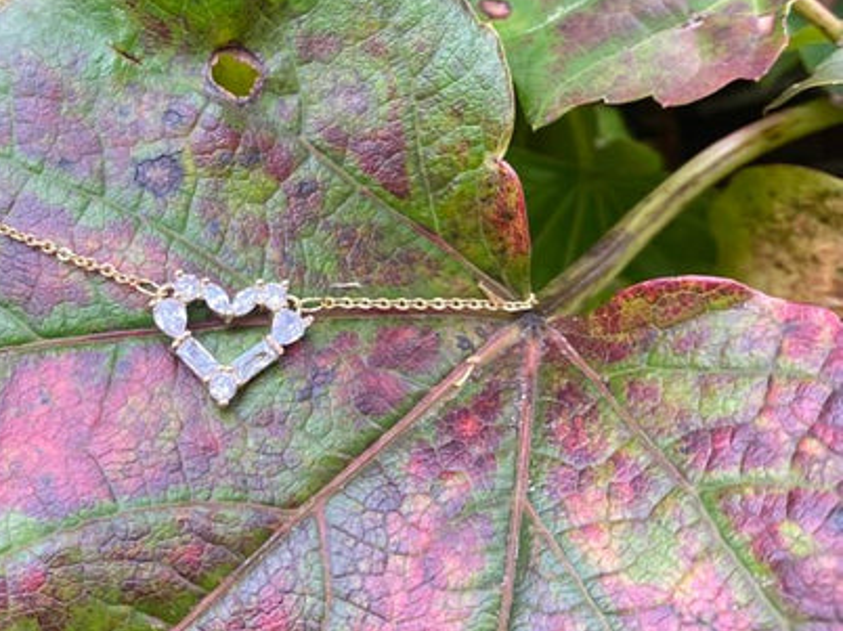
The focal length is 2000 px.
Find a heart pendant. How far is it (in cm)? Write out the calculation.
Position in the image: (229, 311)
Edge pixels: (158, 325), (303, 334)
Apparent span = sqrt((303 - 158)^2 + (334 - 325)^2) = 145 px
Actual span: about 1.3 cm
Distance from the camera = focal length * actual span / apparent span = 2000 * 1.3 / 145 = 17.9 cm
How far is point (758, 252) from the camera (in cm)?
19.9
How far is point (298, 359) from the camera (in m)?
0.17
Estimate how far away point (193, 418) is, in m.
0.17
